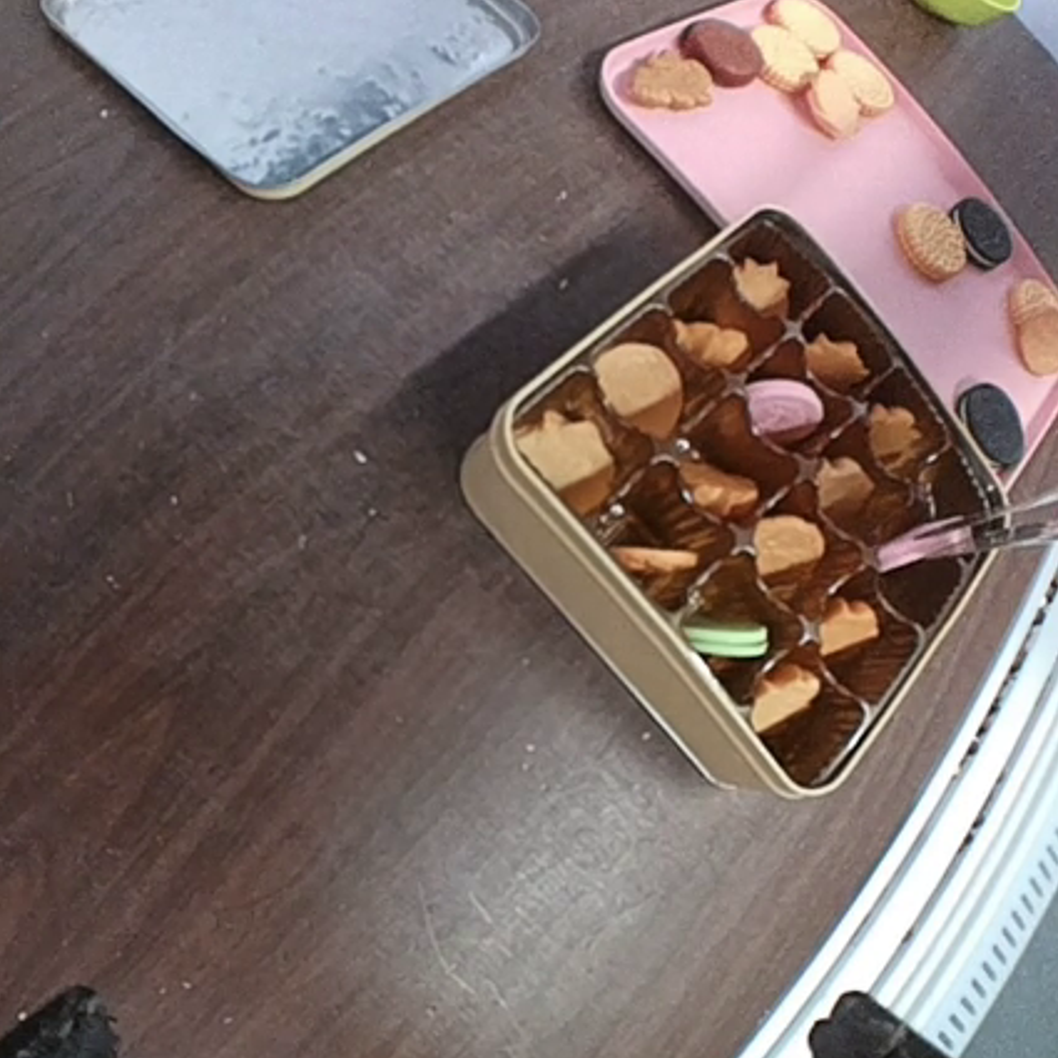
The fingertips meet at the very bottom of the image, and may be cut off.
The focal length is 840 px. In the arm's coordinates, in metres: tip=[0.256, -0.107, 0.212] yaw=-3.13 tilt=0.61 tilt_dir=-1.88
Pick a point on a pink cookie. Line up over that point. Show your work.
Pink cookie: pixel (787, 411)
Spot straight below the gripper: (342, 847)
Offset right in the image: about 0.163 m
Offset up in the image: about 0.164 m
Image right, in the arm's axes = (cos(yaw), sin(yaw)) = (cos(-3.13), sin(-3.13)) = (-1.000, -0.012)
Image up, in the arm's axes = (-sin(yaw), cos(yaw)) = (0.012, -1.000)
Move = offset right * image right + offset up * image up = 0.163 * (-1.000, -0.012) + 0.164 * (0.012, -1.000) = (-0.161, -0.166) m
Target = tip + move = (0.256, -0.107) + (-0.161, -0.166) = (0.095, -0.273) m
Length of the move = sqrt((-0.161)^2 + (-0.166)^2) = 0.231 m
Lined up before moving (within 0.02 m)? 0.231 >= 0.02, so no
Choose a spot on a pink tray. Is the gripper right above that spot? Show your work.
Pink tray: pixel (748, 150)
Spot straight below the gripper: (342, 847)
Offset right in the image: about 0.194 m
Offset up in the image: about 0.337 m
Image right, in the arm's axes = (cos(yaw), sin(yaw)) = (cos(-3.13), sin(-3.13)) = (-1.000, -0.012)
Image up, in the arm's axes = (-sin(yaw), cos(yaw)) = (0.012, -1.000)
Move = offset right * image right + offset up * image up = 0.194 * (-1.000, -0.012) + 0.337 * (0.012, -1.000) = (-0.190, -0.339) m
Target = tip + move = (0.256, -0.107) + (-0.190, -0.339) = (0.066, -0.446) m
Length of the move = sqrt((-0.190)^2 + (-0.339)^2) = 0.389 m
Lined up (within 0.02 m)? 0.389 >= 0.02, so no
